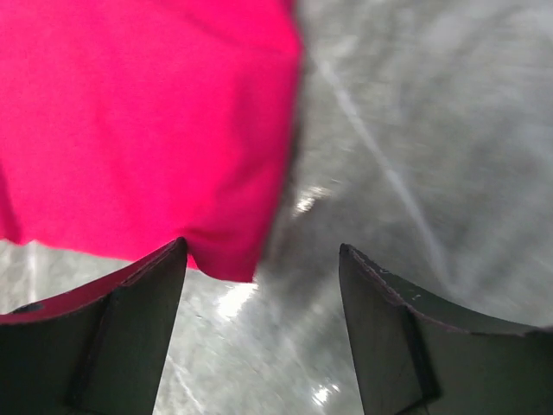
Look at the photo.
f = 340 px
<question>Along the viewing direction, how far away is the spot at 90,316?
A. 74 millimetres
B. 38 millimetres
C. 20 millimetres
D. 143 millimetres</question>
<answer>A</answer>
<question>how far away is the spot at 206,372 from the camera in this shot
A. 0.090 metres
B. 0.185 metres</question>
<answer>B</answer>
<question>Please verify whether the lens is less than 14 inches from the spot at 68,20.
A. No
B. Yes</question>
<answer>B</answer>
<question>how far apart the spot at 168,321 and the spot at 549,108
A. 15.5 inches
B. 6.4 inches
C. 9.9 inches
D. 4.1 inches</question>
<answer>B</answer>
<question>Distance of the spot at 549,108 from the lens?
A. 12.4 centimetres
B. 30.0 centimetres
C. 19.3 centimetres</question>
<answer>A</answer>
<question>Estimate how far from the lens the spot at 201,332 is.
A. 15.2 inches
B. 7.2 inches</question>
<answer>B</answer>
